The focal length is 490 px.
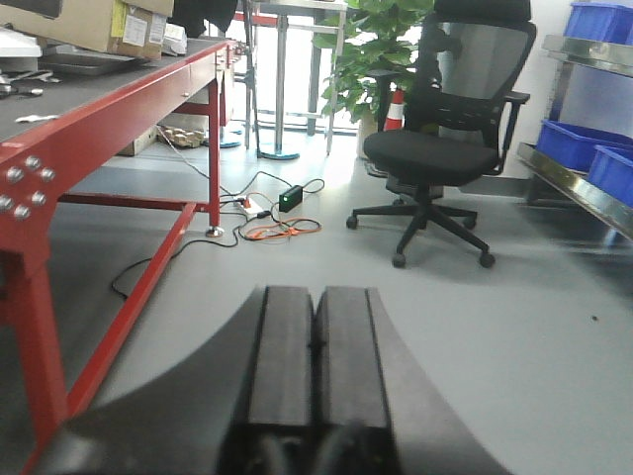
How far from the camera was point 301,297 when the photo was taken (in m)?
0.112

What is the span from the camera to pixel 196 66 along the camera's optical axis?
4.961ft

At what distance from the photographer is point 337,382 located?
8.6cm

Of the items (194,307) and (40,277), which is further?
(194,307)

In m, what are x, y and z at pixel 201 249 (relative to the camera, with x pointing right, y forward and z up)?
(-0.431, 1.972, -0.147)

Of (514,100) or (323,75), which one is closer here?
(514,100)

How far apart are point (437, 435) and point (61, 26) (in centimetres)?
116.8

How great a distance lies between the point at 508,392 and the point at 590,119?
1806 mm

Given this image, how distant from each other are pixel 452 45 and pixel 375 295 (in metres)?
2.287

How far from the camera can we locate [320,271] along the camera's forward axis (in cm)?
188.8

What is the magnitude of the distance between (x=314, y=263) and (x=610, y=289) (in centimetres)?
117.7

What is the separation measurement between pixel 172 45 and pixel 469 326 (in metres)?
1.332

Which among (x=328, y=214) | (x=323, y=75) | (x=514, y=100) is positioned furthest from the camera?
(x=323, y=75)

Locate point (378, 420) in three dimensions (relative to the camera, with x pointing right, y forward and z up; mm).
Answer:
(11, 77, -32)

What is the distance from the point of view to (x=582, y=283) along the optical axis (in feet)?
6.477

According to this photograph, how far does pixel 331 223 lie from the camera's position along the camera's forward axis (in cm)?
229.8

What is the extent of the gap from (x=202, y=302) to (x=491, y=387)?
93.2 cm

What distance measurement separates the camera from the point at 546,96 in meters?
2.540

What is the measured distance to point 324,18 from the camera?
10.461ft

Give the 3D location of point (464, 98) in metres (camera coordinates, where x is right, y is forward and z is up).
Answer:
(0.688, 2.162, 0.506)

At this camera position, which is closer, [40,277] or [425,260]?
[40,277]

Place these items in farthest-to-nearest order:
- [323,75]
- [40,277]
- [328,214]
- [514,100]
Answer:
[323,75], [328,214], [514,100], [40,277]

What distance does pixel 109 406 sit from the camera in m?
0.074
